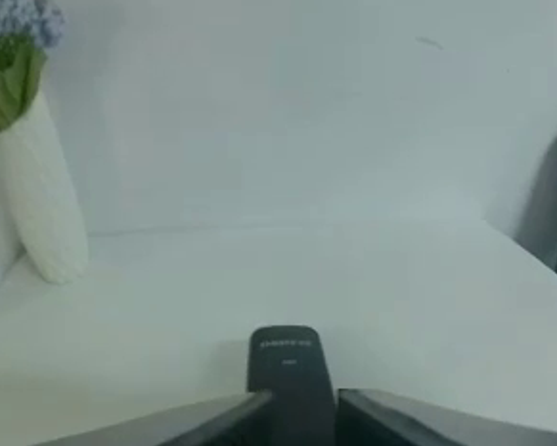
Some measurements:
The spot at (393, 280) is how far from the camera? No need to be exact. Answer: 332 mm
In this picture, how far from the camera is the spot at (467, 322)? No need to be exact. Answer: 270 mm
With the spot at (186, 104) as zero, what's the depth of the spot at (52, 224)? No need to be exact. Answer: -62 mm
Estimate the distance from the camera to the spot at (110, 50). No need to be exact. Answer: 289 mm
